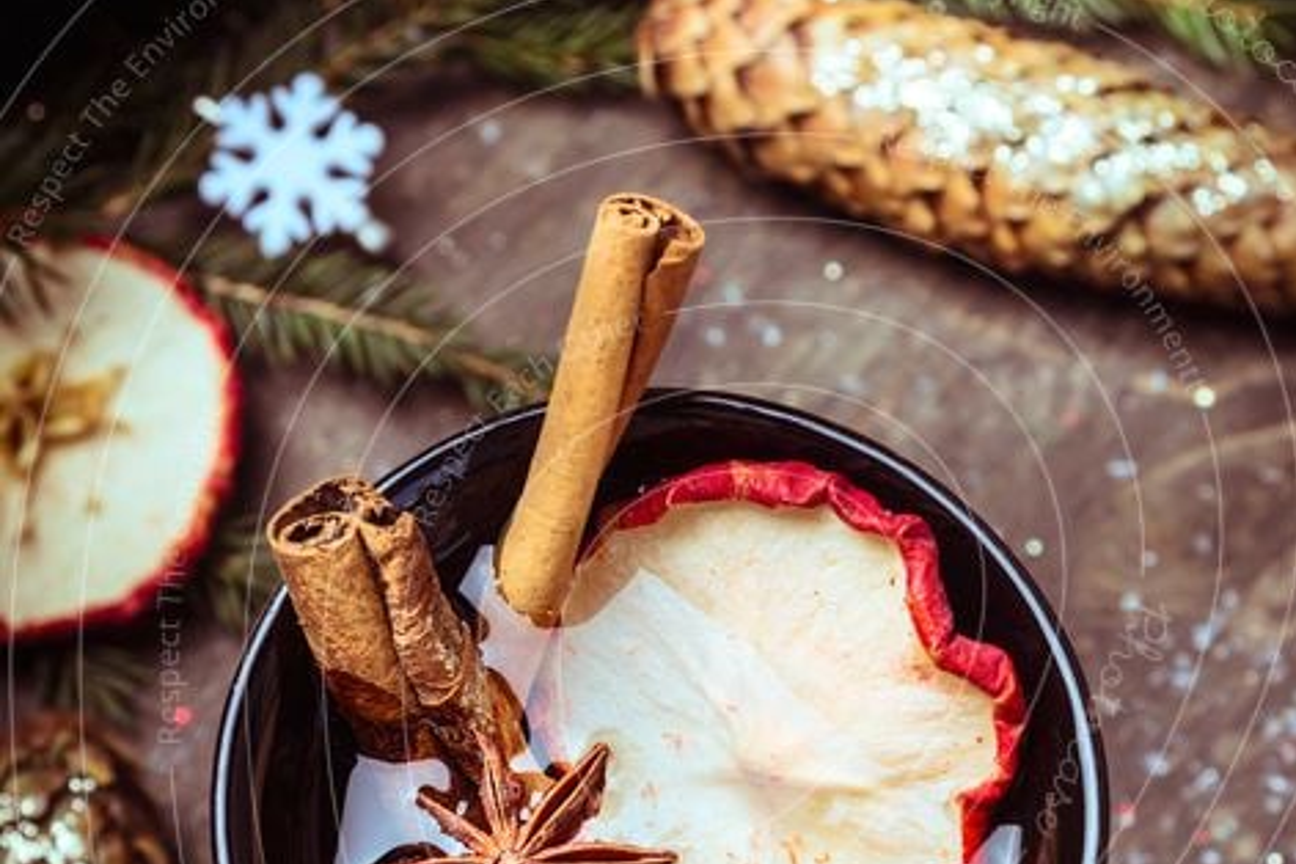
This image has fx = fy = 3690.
Prompt: i need the depth for the star anise
a. 828mm
b. 377mm
Response: b

Prompt: distance camera the dried apple slice in mug at (785, 700)
a. 82mm
b. 178mm
c. 383mm
Response: c

